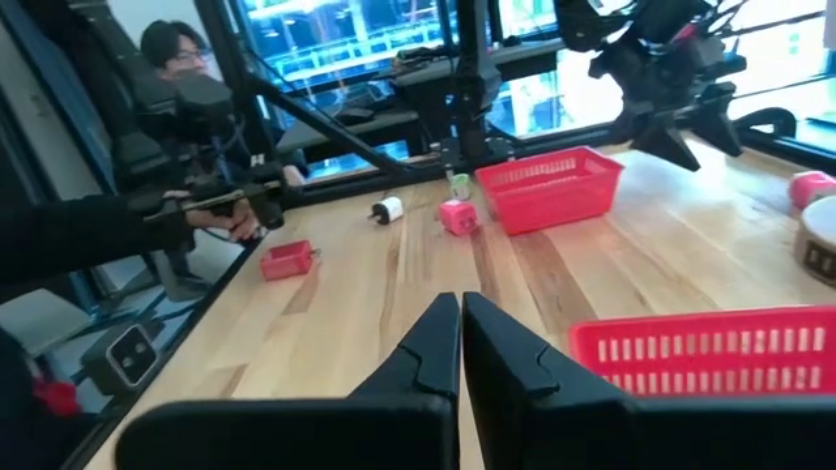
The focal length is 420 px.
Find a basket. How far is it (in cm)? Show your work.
Location: (550, 189)
Edge pixels: (489, 203), (619, 174)
Size in the image = √((619 - 489)² + (203 - 174)²) = 133 px
Physical size ≈ 14.7 cm
Depth = focal length · physical size / size in the image = 420 · 14.7 / 133 = 46.4 cm
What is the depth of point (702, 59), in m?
0.485
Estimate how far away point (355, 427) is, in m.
0.035
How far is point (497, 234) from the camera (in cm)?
51.4
